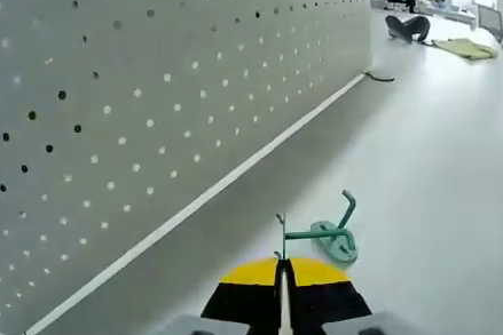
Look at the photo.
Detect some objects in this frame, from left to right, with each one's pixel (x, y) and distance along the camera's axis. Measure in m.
black object: [419, 26]; 0.665 m
green cloth: [468, 49]; 0.569 m

